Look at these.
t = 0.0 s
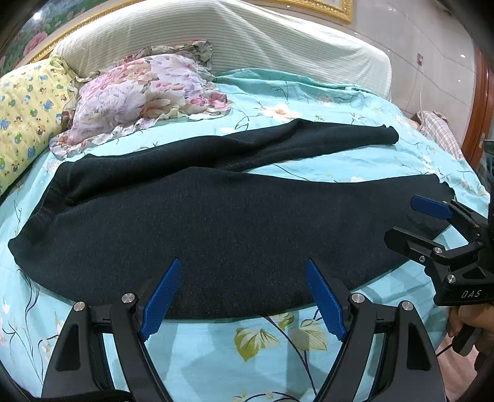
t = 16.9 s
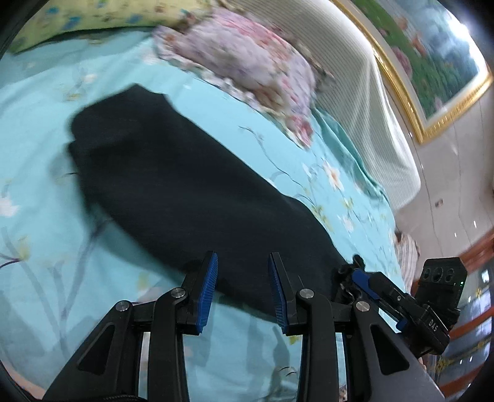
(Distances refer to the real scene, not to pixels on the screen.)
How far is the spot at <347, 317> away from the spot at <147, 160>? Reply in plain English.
Around 16.7 cm, point to point.
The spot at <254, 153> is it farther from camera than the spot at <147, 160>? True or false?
True.
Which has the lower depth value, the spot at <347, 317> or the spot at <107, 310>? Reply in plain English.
It looks like the spot at <347, 317> is nearer.
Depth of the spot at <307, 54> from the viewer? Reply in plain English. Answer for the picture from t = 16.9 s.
It's 38.6 cm away.
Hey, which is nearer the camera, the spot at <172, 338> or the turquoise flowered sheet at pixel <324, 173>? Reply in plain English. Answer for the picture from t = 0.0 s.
The spot at <172, 338> is the nearer one.
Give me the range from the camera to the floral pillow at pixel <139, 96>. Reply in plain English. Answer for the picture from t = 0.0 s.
Looks like 33.9 cm.
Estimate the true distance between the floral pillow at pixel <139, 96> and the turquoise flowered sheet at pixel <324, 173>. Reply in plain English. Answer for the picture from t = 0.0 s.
About 42.4 cm.
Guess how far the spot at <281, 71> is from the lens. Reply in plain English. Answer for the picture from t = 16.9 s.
Maybe 36.2 cm.
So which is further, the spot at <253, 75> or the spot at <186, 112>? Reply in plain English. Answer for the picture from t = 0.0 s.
The spot at <253, 75>, I'd say.
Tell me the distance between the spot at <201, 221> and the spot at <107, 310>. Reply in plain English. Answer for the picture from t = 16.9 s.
About 10.4 cm.
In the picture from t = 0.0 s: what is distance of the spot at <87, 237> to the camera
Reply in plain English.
The depth is 13.9 cm.
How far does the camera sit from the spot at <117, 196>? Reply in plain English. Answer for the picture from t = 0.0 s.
The camera is 17.7 cm from the spot at <117, 196>.
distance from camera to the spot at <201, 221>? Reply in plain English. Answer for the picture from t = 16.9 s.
15.3 cm, roughly.
